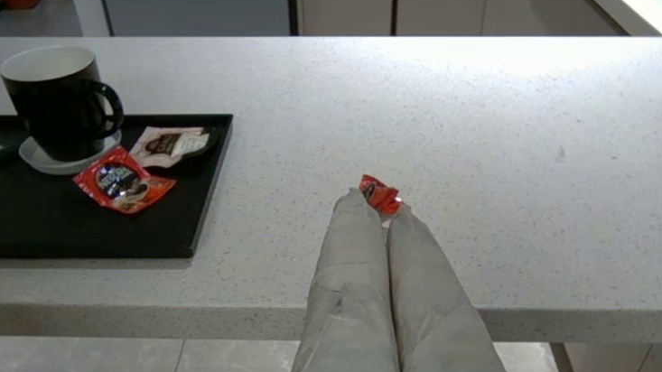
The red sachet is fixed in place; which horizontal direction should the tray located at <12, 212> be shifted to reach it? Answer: right
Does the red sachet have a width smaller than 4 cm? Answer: No
